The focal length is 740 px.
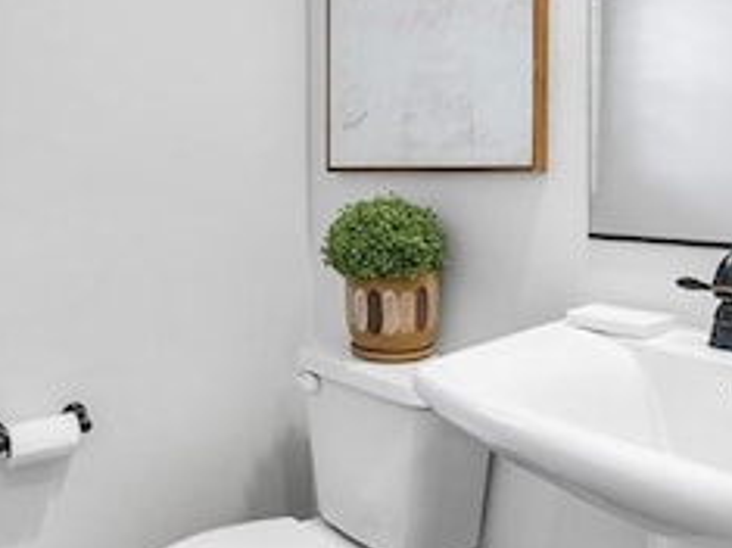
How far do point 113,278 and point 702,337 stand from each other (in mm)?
1098

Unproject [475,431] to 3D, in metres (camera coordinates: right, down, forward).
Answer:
(0.11, 0.16, 0.86)

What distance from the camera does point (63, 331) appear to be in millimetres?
1475

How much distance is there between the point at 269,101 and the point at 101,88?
0.43m

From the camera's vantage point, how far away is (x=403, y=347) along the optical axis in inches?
58.7

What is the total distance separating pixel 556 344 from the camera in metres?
1.10

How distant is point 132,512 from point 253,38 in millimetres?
1089

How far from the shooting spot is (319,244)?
1865 millimetres

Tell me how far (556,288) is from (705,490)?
2.33 feet

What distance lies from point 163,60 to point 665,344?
1.13 m

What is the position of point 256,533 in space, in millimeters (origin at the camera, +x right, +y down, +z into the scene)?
(-221, 481, 1494)

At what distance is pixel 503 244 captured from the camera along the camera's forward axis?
1438 millimetres

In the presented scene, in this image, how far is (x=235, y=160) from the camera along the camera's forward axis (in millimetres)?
1705

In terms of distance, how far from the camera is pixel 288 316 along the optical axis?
1.85 metres

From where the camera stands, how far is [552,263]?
1.35 m

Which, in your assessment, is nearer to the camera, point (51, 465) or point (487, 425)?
point (487, 425)

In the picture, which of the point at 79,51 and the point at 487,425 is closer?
the point at 487,425

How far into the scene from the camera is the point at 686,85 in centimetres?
115

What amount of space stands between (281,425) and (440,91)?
906mm

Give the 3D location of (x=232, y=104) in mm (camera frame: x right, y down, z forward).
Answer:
(-324, -412, 1682)
